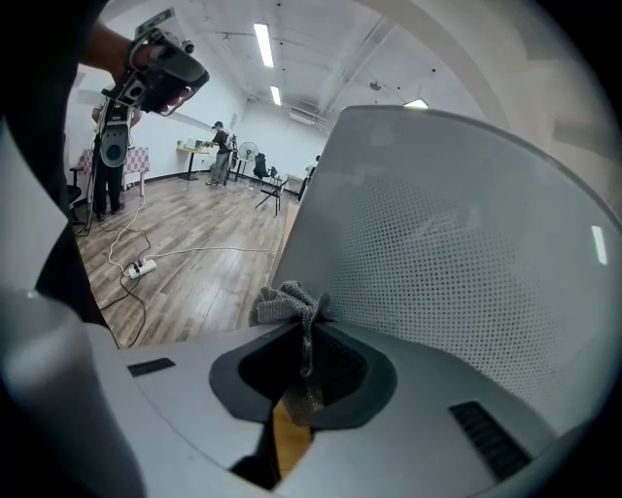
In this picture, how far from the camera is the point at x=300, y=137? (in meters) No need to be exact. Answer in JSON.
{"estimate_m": 4.51}

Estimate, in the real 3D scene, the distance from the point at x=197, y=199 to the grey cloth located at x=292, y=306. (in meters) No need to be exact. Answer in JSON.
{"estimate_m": 2.96}

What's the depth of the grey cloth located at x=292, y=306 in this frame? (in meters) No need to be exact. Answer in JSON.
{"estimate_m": 0.10}

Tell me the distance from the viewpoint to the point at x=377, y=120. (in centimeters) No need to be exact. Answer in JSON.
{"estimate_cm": 7}

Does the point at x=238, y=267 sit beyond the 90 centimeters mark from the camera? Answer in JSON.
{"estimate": true}

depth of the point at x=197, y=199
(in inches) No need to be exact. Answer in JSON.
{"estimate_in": 84}

